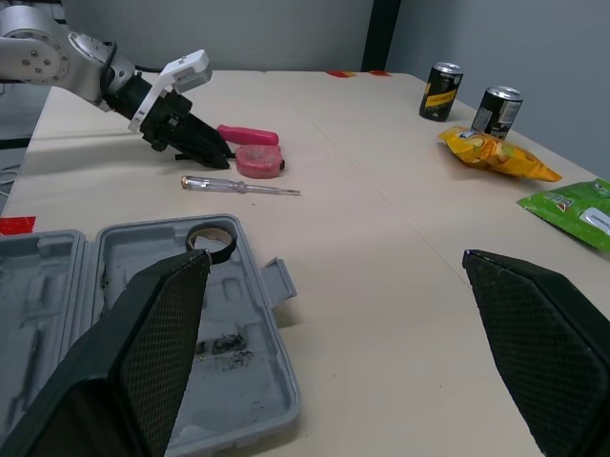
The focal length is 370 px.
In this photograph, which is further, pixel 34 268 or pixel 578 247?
pixel 578 247

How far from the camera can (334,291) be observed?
300mm

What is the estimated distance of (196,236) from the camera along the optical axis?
32.8 cm

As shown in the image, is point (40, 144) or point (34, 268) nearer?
point (34, 268)

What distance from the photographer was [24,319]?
0.803ft

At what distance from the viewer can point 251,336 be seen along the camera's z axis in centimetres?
24.9

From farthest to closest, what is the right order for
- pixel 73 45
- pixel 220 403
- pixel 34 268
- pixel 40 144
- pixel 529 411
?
pixel 40 144 → pixel 73 45 → pixel 34 268 → pixel 220 403 → pixel 529 411

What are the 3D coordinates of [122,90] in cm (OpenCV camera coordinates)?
(-19.4, -15.0, 39.7)

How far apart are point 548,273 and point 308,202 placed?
1.106ft

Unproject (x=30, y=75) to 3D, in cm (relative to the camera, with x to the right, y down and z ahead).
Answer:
(-26.1, -14.8, 35.2)

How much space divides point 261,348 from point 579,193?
448 millimetres

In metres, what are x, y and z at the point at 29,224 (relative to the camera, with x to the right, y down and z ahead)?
(-0.248, -0.005, 0.333)

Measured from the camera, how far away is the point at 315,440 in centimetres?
20.6

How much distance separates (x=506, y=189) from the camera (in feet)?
1.60

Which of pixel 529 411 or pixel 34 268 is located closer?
pixel 529 411

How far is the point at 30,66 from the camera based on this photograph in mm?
346

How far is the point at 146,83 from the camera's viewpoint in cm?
40.9

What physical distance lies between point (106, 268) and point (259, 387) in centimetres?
16.0

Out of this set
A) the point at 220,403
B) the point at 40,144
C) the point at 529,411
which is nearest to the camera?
the point at 529,411

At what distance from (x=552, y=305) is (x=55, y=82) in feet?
1.49

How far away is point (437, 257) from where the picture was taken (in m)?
0.36

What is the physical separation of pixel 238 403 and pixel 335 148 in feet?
1.28

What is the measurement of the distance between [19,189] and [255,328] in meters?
0.30
